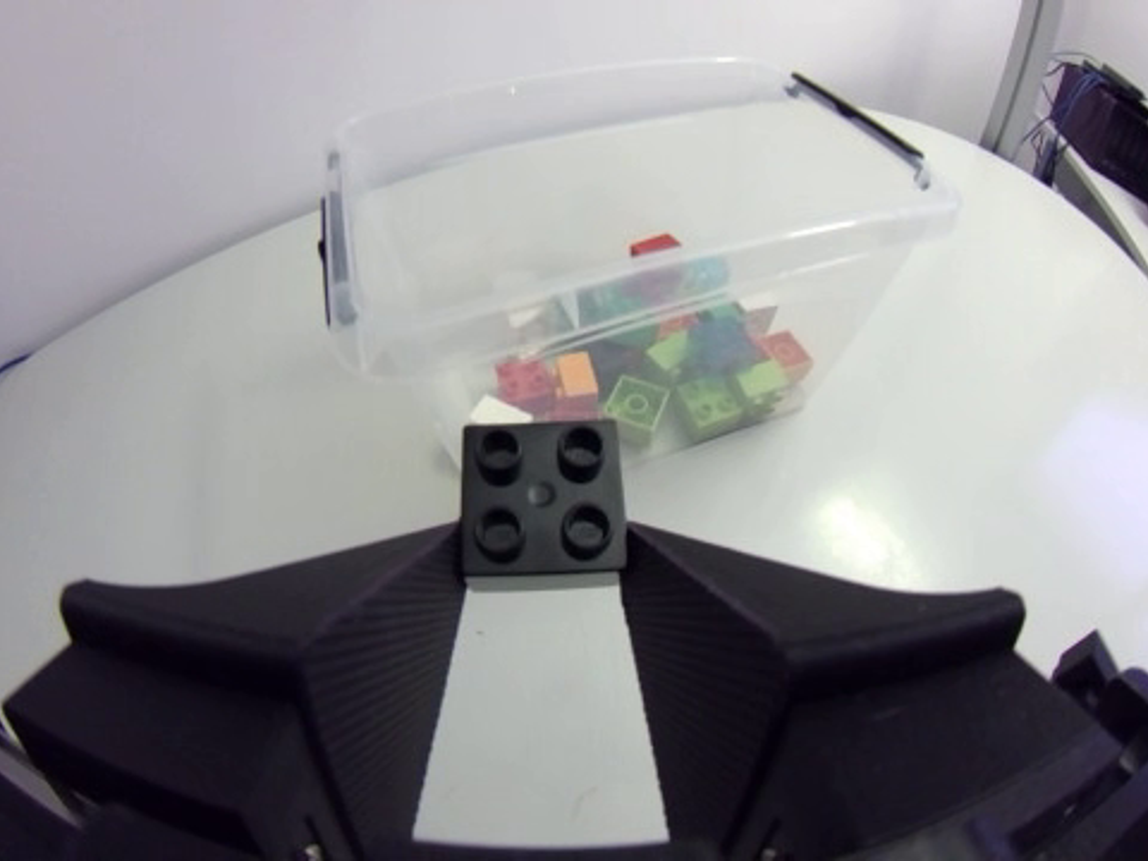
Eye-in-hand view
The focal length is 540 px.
the black square four-stud duplo brick at (x=546, y=524) breadth - 3.1 centimetres
camera range to the black square four-stud duplo brick at (x=546, y=524) - 9.9 centimetres
